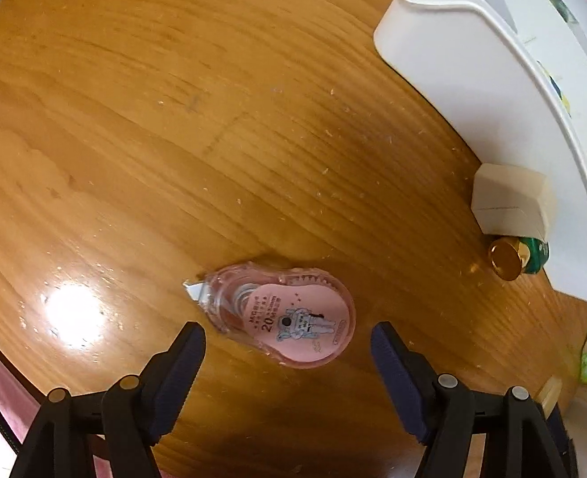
> What's farther from the viewpoint: pixel (286,131) or pixel (398,439)?
[A] pixel (398,439)
[B] pixel (286,131)
[A] pixel (398,439)
> the depth at pixel (367,248)?
[A] 216 millimetres
[B] 142 millimetres
[C] 93 millimetres
[B] 142 millimetres
> From the camera, how far is pixel (255,174)?
[A] 82 millimetres
[B] 130 millimetres
[C] 204 millimetres
[B] 130 millimetres
> how far apart pixel (398,439) and pixel (286,131)
[A] 106 millimetres
[B] 220 millimetres
[C] 51 millimetres
[D] 459 millimetres
[B] 220 millimetres
> Has pixel (314,86) got more than 300 millimetres of space between it and the camera?
[A] No
[B] Yes
[A] No
> At what distance from the camera does pixel (347,258) appear?
[A] 14 millimetres
[B] 140 millimetres
[C] 31 millimetres
[D] 65 millimetres
[B] 140 millimetres
